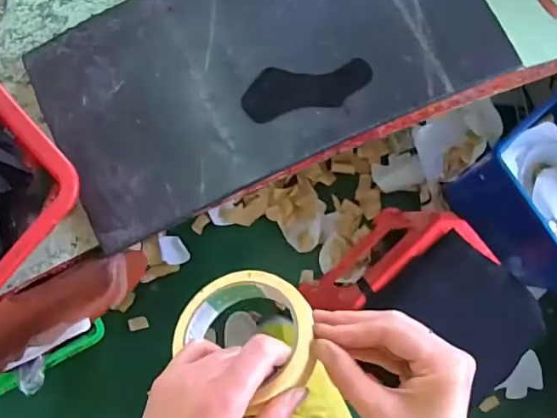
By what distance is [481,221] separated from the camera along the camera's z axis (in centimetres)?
129.6

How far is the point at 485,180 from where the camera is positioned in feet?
3.630

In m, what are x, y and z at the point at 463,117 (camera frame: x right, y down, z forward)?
(0.513, -0.266, 1.390)

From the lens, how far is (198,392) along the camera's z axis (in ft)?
0.872

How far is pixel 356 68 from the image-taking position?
0.632 m

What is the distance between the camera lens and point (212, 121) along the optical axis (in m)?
0.617

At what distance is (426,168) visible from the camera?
139.8cm

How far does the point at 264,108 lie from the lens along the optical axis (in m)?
0.619

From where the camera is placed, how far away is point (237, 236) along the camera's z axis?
137.1cm

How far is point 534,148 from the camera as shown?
1042mm
